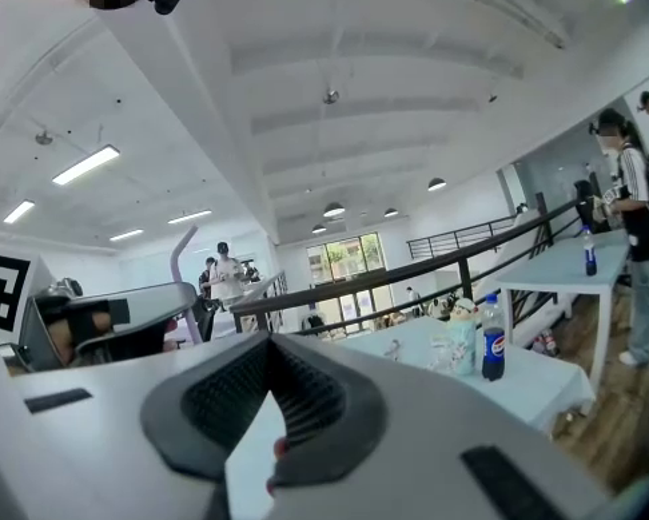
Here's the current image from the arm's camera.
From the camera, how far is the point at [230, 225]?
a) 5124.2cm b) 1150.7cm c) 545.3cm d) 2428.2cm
c)

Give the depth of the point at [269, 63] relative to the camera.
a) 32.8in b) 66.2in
b)

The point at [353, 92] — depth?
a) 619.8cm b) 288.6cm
b)

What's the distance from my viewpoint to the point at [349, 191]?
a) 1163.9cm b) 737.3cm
b)

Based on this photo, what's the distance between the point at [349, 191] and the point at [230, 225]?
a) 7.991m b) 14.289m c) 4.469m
c)

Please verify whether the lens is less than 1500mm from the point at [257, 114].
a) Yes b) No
b)

